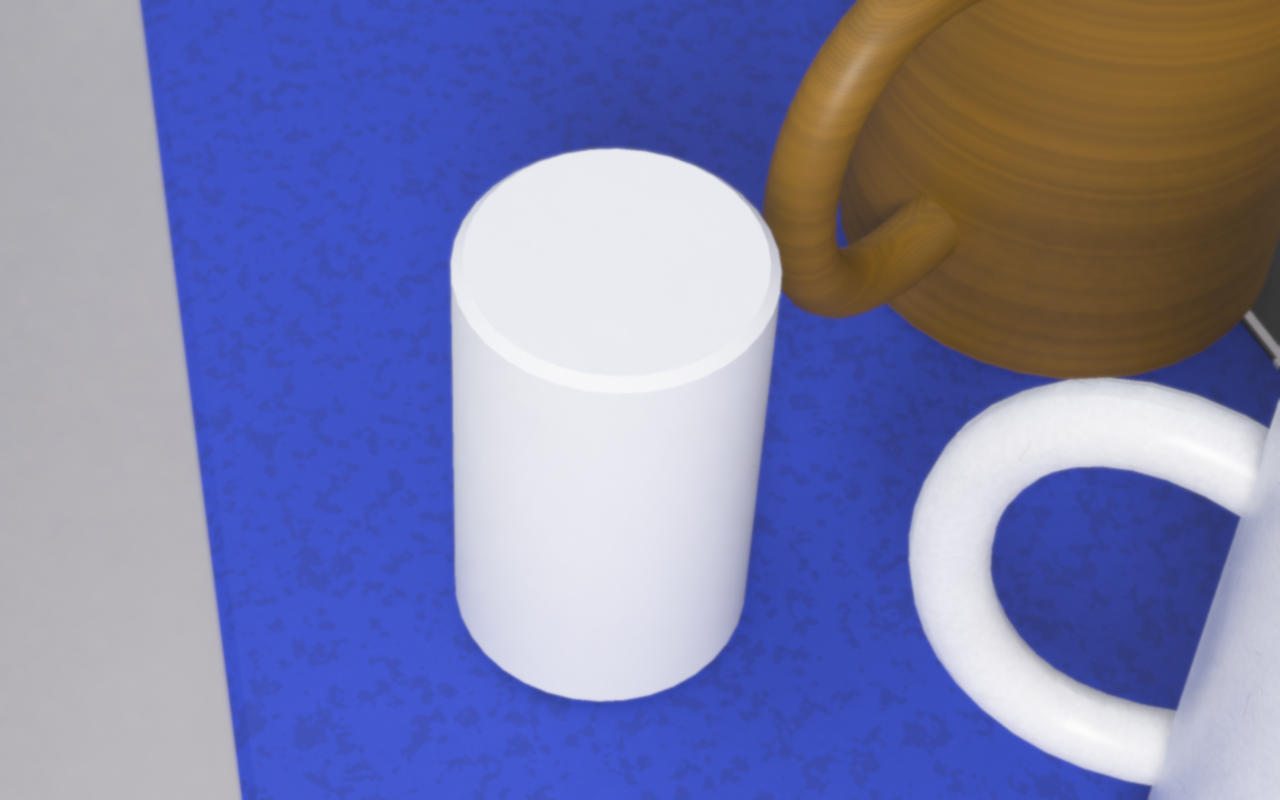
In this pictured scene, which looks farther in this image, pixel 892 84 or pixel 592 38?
pixel 592 38

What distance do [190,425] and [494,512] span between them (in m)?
0.91

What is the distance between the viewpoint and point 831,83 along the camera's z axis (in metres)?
0.37

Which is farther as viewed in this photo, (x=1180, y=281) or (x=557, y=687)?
(x=1180, y=281)

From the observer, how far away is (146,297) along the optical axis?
1303 millimetres

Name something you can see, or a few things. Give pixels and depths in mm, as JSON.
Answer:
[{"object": "cylinder", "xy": [608, 418], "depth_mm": 345}]

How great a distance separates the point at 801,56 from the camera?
0.48m

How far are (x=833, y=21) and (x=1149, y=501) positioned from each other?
10.9cm

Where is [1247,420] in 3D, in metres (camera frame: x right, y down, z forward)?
(0.067, 0.002, 0.318)

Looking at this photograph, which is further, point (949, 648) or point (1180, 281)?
point (1180, 281)

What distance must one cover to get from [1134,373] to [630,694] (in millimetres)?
97

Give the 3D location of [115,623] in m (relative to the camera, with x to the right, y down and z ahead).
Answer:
(-0.216, 0.092, 1.188)

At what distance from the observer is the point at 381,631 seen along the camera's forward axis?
1.308 ft

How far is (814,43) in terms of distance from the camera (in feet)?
1.57

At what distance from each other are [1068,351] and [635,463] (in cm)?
10.0

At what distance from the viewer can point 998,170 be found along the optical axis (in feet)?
1.33

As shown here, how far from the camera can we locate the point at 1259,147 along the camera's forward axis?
1.323 feet

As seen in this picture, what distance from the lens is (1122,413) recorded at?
317 millimetres
